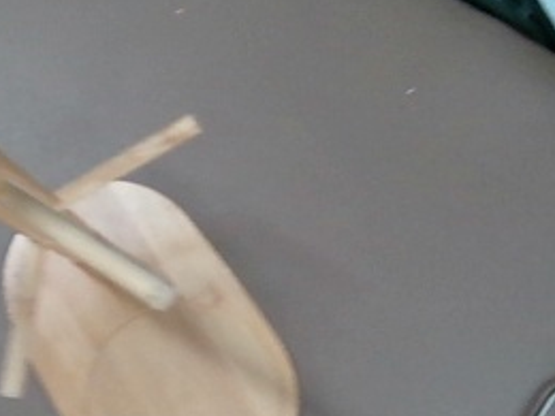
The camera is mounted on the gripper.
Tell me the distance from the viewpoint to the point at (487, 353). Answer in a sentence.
Seen from the camera, the point at (487, 353) lies at a depth of 52.0 cm.
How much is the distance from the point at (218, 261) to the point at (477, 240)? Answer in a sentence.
A string stretched from the point at (218, 261) to the point at (477, 240) would measure 15.9 cm.
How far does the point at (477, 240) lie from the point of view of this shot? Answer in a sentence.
From the lens, the point at (477, 240) is about 53.1 cm away.
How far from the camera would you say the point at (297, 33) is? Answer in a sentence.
Measured from the camera, the point at (297, 33) is 54.4 cm away.
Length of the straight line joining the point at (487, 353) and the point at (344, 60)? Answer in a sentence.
Measured in 3D, the distance from the point at (487, 353) to the point at (344, 60) is 20.1 cm.
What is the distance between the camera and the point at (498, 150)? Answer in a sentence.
In this image, the depth of the point at (498, 150) is roughly 54.0 cm.
